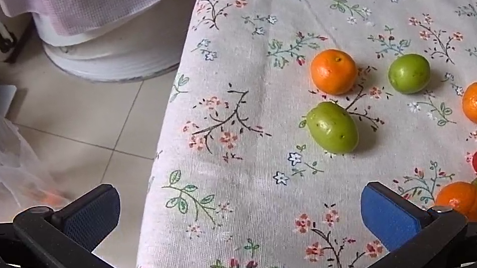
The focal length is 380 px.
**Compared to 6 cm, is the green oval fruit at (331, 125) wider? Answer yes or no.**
no

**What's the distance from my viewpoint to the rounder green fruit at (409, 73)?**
about 25.0 cm

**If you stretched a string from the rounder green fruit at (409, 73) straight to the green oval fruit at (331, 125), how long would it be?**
about 8.0 cm

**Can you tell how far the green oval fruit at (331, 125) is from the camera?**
about 22.2 cm

